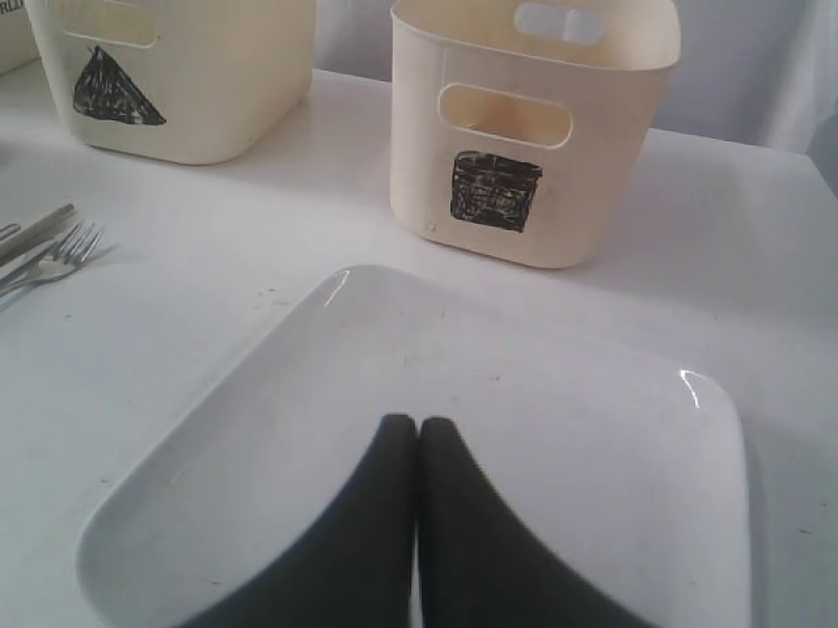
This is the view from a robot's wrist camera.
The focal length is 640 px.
Horizontal alignment with the white plate at pixel 524,393 requires moving which way, left or right?
right

How much reach is still needed along the approach axis to get level with the white plate at pixel 524,393? Round it. Spell it out.
nine inches

